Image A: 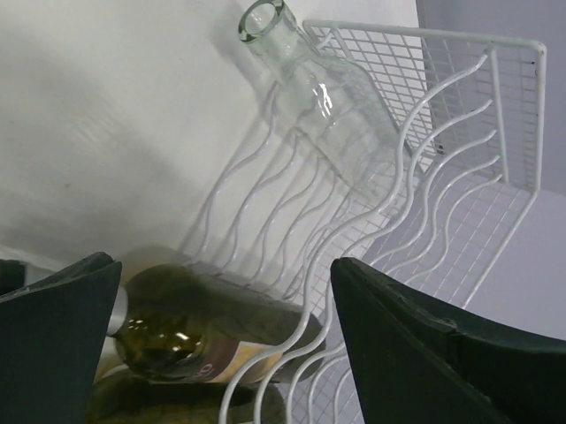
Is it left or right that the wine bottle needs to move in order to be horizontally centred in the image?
right
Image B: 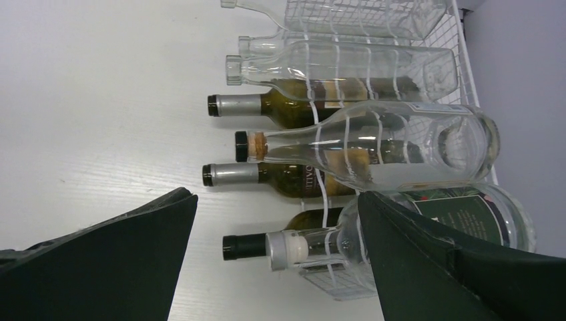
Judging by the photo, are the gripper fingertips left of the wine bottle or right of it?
left
